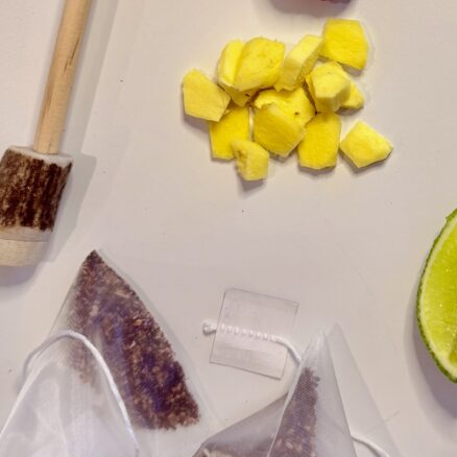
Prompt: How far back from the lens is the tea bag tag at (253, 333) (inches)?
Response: About 11.6 inches

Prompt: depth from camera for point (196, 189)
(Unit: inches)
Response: About 11.8 inches

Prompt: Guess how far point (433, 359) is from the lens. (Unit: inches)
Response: About 11.3 inches

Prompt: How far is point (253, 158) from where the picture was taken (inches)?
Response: About 11.5 inches

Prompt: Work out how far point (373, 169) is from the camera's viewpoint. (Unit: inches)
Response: About 11.7 inches

